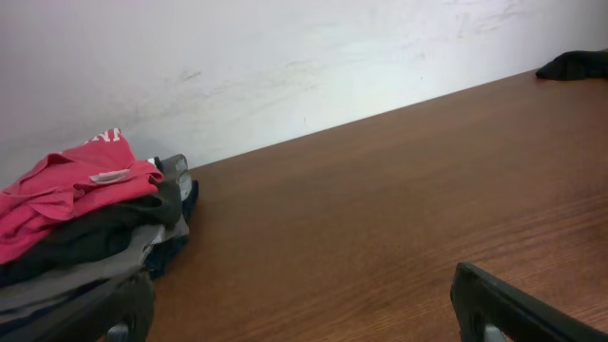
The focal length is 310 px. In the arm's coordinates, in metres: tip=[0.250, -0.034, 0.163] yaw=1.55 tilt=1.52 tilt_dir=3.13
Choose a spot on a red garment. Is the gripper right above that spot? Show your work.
Red garment: pixel (68, 186)
Spot straight below the gripper: below the image
Gap right in the image ≈ -0.266 m
Gap up in the image ≈ 0.210 m
Image right, in the arm's axes = (cos(yaw), sin(yaw)) = (cos(1.55), sin(1.55)) = (0.021, 1.000)
Image up, in the arm's axes = (-sin(yaw), cos(yaw)) = (-1.000, 0.021)
Move = gap right · image right + gap up · image up = -0.266 · (0.021, 1.000) + 0.210 · (-1.000, 0.021) = (-0.216, -0.262) m
Target = tip + move = (0.250, -0.034) + (-0.216, -0.262) = (0.034, -0.296) m
Distance to move = √((-0.216)² + (-0.262)²) = 0.340 m
Lined up (within 0.02 m)? 0.340 ≥ 0.02, so no
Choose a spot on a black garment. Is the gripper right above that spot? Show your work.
Black garment: pixel (91, 237)
Spot straight below the gripper: below the image
Gap right in the image ≈ -0.245 m
Gap up in the image ≈ 0.178 m
Image right, in the arm's axes = (cos(yaw), sin(yaw)) = (cos(1.55), sin(1.55)) = (0.021, 1.000)
Image up, in the arm's axes = (-sin(yaw), cos(yaw)) = (-1.000, 0.021)
Move = gap right · image right + gap up · image up = -0.245 · (0.021, 1.000) + 0.178 · (-1.000, 0.021) = (-0.183, -0.241) m
Target = tip + move = (0.250, -0.034) + (-0.183, -0.241) = (0.067, -0.275) m
Distance to move = √((-0.183)² + (-0.241)²) = 0.303 m
Lined up (within 0.02 m)? 0.303 ≥ 0.02, so no
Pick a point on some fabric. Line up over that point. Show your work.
Fabric: pixel (60, 280)
Spot straight below the gripper: below the image
Gap right in the image ≈ -0.271 m
Gap up in the image ≈ 0.145 m
Image right, in the arm's axes = (cos(yaw), sin(yaw)) = (cos(1.55), sin(1.55)) = (0.021, 1.000)
Image up, in the arm's axes = (-sin(yaw), cos(yaw)) = (-1.000, 0.021)
Move = gap right · image right + gap up · image up = -0.271 · (0.021, 1.000) + 0.145 · (-1.000, 0.021) = (-0.151, -0.268) m
Target = tip + move = (0.250, -0.034) + (-0.151, -0.268) = (0.099, -0.302) m
Distance to move = √((-0.151)² + (-0.268)²) = 0.308 m
Lined up before the move (within 0.02 m)? 0.308 ≥ 0.02, so no
